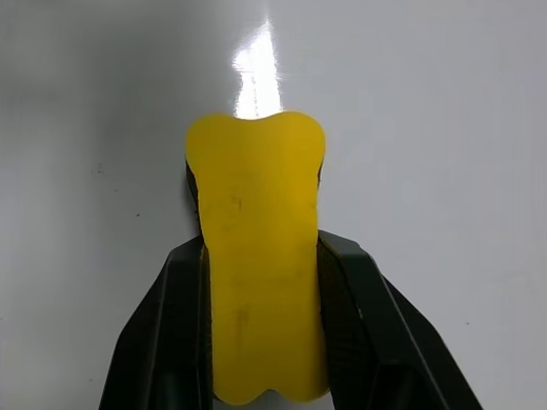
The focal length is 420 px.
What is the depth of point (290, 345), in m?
0.083
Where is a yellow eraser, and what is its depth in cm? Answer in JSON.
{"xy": [257, 267], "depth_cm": 8.7}
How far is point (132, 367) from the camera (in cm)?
6.2
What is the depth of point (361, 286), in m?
0.072
